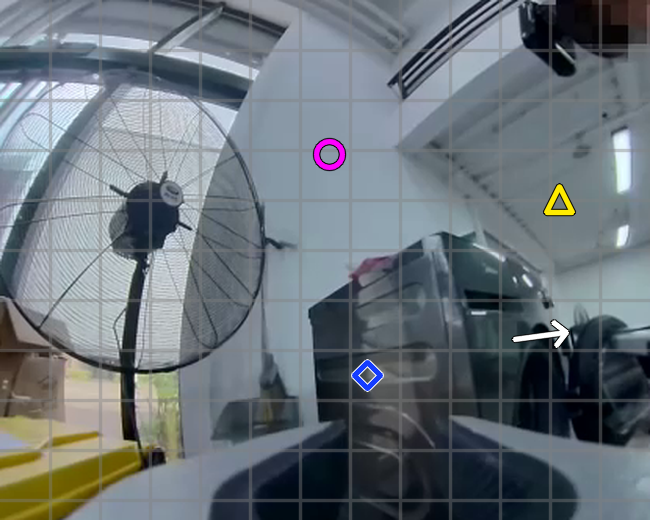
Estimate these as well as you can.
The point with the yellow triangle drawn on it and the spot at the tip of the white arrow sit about 2.0 m from each other.
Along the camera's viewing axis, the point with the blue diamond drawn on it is 0.4 m out.
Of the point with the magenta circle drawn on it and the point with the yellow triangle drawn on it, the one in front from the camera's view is the point with the magenta circle drawn on it.
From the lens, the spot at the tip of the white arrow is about 1.7 m away.
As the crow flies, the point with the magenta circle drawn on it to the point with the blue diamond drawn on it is 1.4 m.
